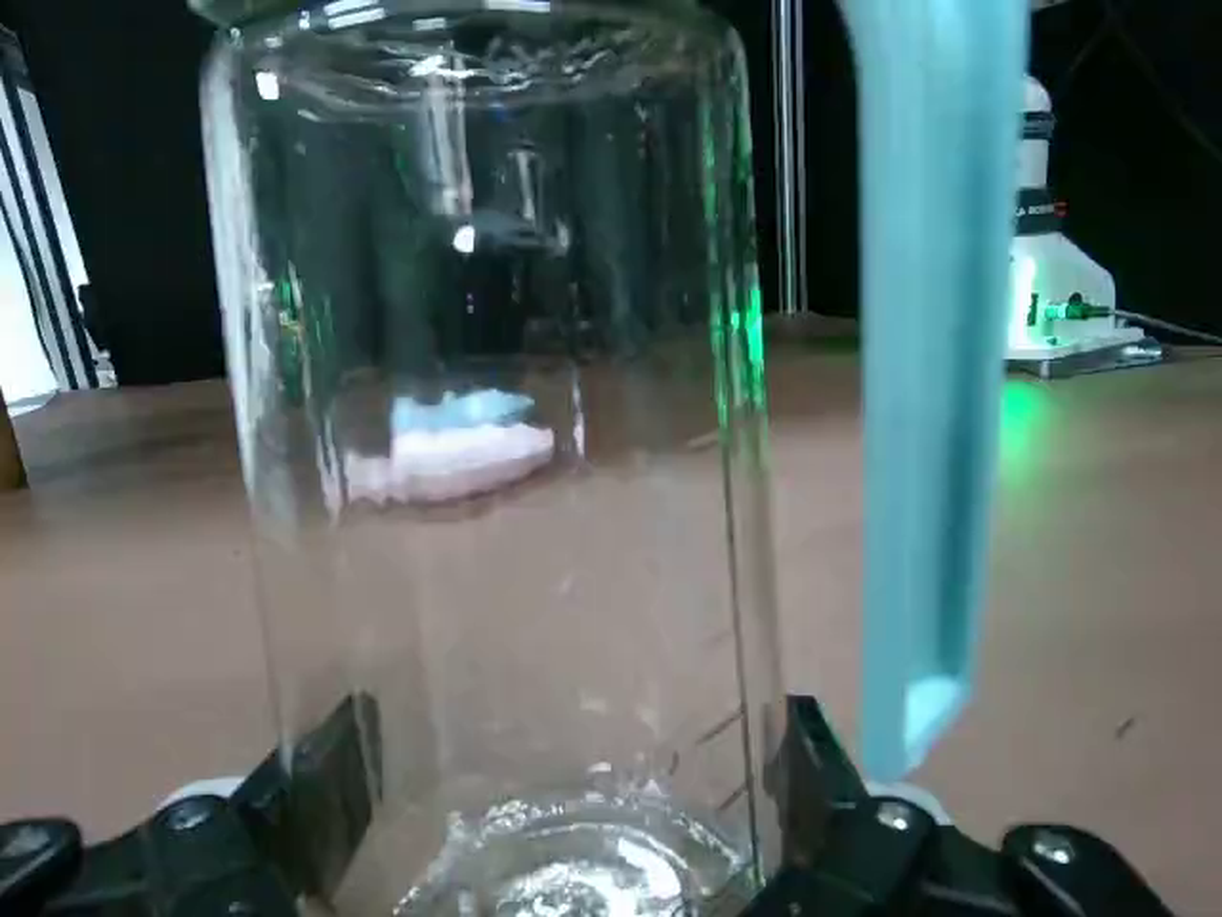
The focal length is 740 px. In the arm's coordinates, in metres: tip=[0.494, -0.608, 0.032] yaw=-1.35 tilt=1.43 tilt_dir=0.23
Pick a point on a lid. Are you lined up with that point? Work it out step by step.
Lid: at (932, 362)
Going straight down, the gripper lands at: (593, 841)
Offset right in the image ≈ 0.056 m
Offset up in the image ≈ -0.044 m (measured in the arm's xy plane; from this camera angle, the point appears above the landing spot)
Image right, in the arm's axes = (cos(yaw), sin(yaw)) = (cos(-1.35), sin(-1.35)) = (0.219, -0.976)
Image up, in the arm's axes = (-sin(yaw), cos(yaw)) = (0.976, 0.219)
Move = offset right × image right + offset up × image up = 0.056 × (0.219, -0.976) + (-0.044) × (0.976, 0.219) = (-0.031, -0.064) m
Target = tip + move = (0.494, -0.608) + (-0.031, -0.064) = (0.463, -0.672) m
Length of the move = √((-0.031)² + (-0.064)²) = 0.071 m
Lined up (within 0.02 m)? 0.071 ≥ 0.02, so no
